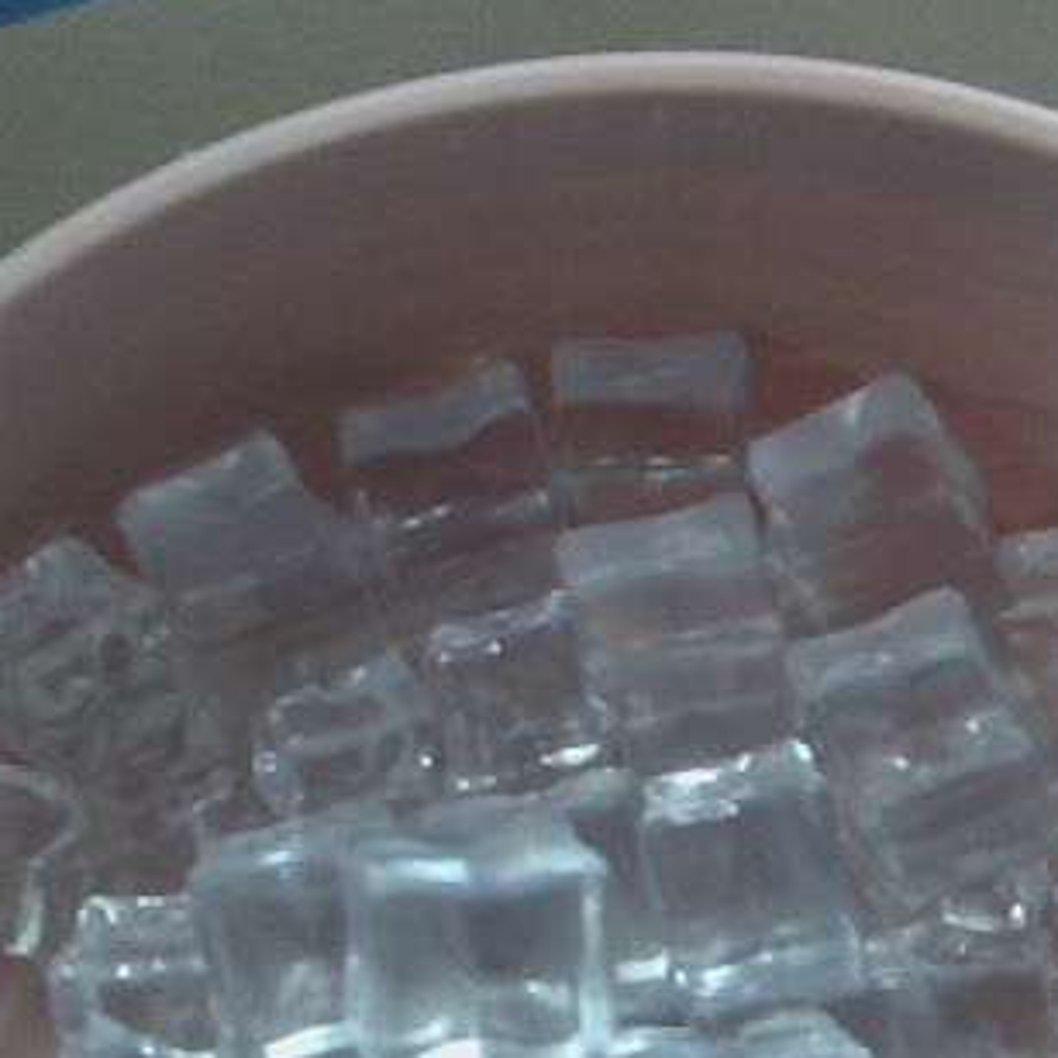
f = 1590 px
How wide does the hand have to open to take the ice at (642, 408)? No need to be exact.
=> From the image, the width of the ice at (642, 408) is estimated at 1 inch.
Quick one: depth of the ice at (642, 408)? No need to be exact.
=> The distance between the lens and the ice at (642, 408) is 7 inches.
